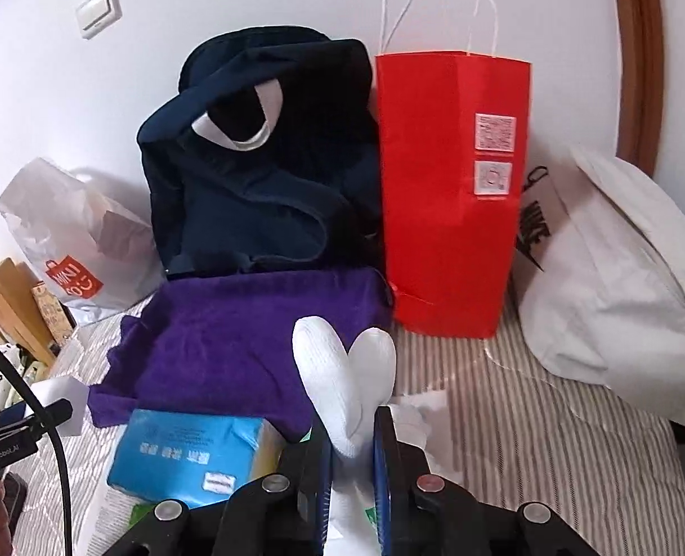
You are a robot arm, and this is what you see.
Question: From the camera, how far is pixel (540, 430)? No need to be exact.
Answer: It's roughly 25 cm from the lens.

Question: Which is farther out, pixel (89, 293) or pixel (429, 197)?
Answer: Pixel (89, 293), it's more distant.

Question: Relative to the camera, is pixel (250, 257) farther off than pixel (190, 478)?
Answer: Yes

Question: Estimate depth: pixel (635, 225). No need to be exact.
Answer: Somewhere near 21 cm.

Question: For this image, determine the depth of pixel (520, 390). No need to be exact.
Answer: 29 cm from the camera.

